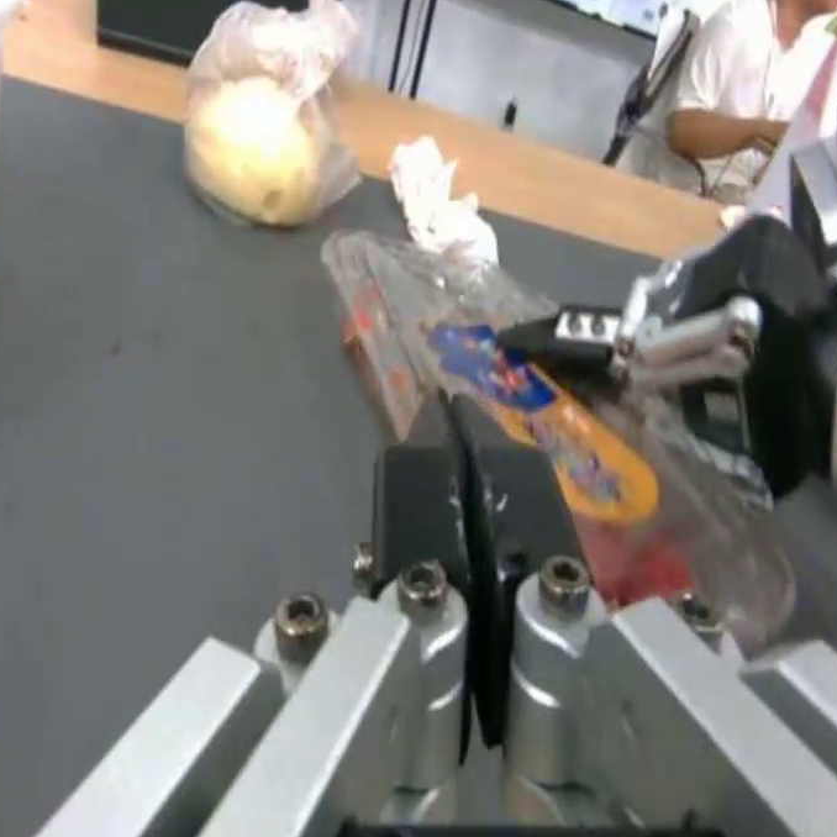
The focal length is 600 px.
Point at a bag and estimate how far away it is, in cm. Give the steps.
Position in the image: (264, 157)
Endpoints: (187, 114), (333, 113)
Apparent size = sqrt((333 - 187)**2 + (114 - 113)**2) = 146 px
Physical size ~ 8.3 cm
Distance from the camera = focal length * physical size / apparent size = 600 * 8.3 / 146 = 34.1 cm
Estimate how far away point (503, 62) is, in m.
3.120
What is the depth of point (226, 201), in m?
0.340
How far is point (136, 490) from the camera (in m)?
0.199
